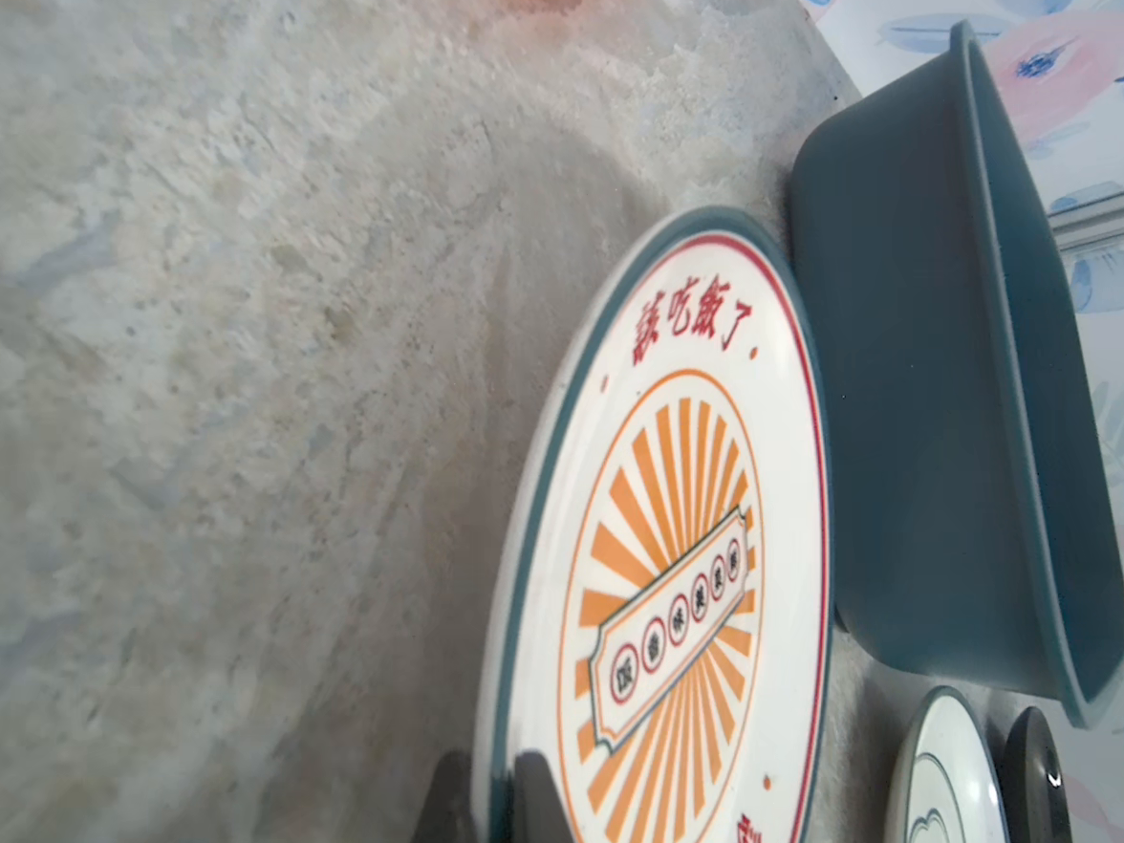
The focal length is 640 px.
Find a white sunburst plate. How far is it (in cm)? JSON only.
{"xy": [659, 619], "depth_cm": 15.7}
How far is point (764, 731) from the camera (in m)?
0.196
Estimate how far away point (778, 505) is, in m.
0.202
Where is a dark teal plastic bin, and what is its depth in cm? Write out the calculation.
Position in the image: (977, 559)
Edge pixels: (900, 79), (993, 686)
Size in pixels = sqrt((993 - 900)^2 + (686 - 79)^2) = 614 px
True size: about 20.3 cm
Depth = focal length * true size / size in pixels = 640 * 20.3 / 614 = 21.2 cm
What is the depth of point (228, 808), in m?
0.093
